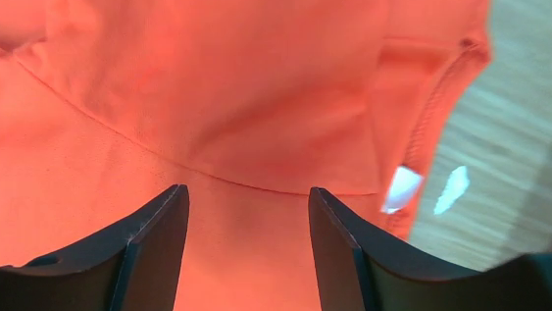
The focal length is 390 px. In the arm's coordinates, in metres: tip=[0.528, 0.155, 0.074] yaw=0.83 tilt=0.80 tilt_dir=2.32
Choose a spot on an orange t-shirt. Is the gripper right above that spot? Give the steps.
Orange t-shirt: pixel (250, 59)
Where the gripper would land: (240, 177)
Offset right in the image ≈ 0.005 m
Offset up in the image ≈ 0.059 m
Image right, in the arm's axes = (cos(yaw), sin(yaw)) = (cos(0.83), sin(0.83)) = (0.675, 0.738)
Image up, in the arm's axes = (-sin(yaw), cos(yaw)) = (-0.738, 0.675)
Move = offset right × image right + offset up × image up = 0.005 × (0.675, 0.738) + 0.059 × (-0.738, 0.675) = (-0.040, 0.044) m
Target = tip + move = (0.528, 0.155) + (-0.040, 0.044) = (0.488, 0.199) m
Distance to move = √((-0.040)² + 0.044²) = 0.059 m
Lined up (within 0.02 m)? 0.059 ≥ 0.02, so no
